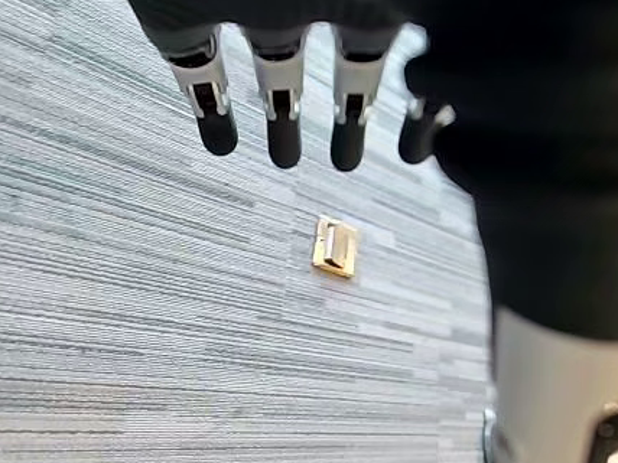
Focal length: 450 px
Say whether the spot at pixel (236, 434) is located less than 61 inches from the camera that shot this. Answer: Yes
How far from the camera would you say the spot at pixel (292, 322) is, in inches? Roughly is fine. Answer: It's about 32 inches away.
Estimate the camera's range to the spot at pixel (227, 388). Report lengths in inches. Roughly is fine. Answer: About 29 inches from the camera.
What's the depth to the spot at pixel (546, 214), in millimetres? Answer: About 50 millimetres from the camera.
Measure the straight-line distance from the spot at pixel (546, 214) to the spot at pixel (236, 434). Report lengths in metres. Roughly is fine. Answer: Estimated: 0.76 metres.
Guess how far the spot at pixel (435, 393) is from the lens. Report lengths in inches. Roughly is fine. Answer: The depth is 39 inches.
